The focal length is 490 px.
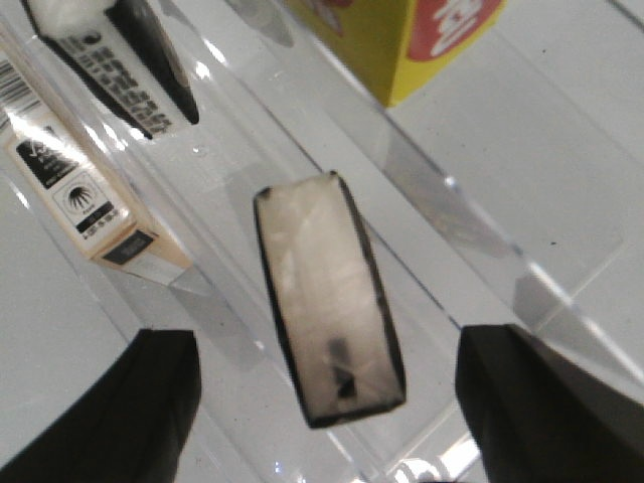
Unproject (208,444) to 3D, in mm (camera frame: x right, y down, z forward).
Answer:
(-55, 107, 249)

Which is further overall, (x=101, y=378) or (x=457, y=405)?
(x=457, y=405)

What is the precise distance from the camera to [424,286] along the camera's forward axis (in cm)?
26.5

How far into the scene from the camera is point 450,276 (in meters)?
0.266

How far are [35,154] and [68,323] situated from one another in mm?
110

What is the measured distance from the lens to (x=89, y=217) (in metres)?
0.183

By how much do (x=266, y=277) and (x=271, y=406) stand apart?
15.8cm

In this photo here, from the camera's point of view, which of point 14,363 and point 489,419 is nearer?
point 489,419

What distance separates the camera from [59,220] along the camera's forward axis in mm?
184

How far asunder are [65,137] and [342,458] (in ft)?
0.629

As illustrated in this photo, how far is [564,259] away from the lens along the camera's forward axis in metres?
0.268

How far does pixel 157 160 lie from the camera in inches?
10.77

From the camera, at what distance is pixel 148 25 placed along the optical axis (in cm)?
15.5

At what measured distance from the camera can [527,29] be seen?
29.8 cm

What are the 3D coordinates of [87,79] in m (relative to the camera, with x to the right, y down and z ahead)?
(-0.073, -0.047, 0.158)

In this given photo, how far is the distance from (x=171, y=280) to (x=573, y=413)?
217mm

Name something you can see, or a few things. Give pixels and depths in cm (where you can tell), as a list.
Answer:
- clear shelf [483, 211]
- yellow box [403, 34]: 12.6 cm
- tan carton [75, 196]: 18.5 cm

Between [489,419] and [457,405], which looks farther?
[457,405]
